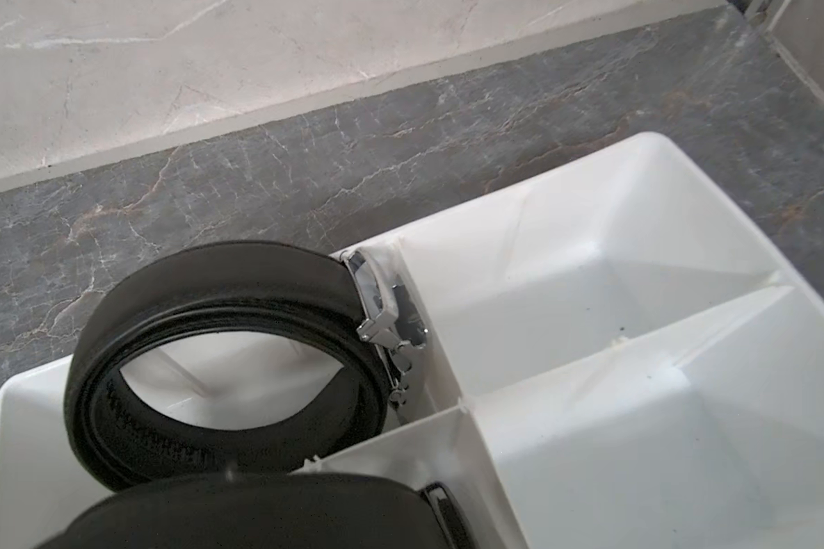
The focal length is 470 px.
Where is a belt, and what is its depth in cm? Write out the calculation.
Pixel: (252, 284)
Opposite edges: (68, 377), (424, 338)
Size in the image = √((424 - 68)² + (377 - 338)²) = 358 px
True size ≈ 13.4 cm
Depth = focal length × true size / size in the image = 470 × 13.4 / 358 = 17.6 cm
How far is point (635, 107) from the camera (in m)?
0.321
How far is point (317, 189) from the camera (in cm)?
33.3
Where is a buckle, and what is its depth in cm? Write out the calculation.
Pixel: (391, 328)
Opposite edges: (354, 249), (419, 391)
Size in the image = √((419 - 354)² + (391 - 249)²) = 156 px
True size ≈ 6.2 cm
Depth = focal length × true size / size in the image = 470 × 6.2 / 156 = 18.7 cm
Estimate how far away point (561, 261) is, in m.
0.275
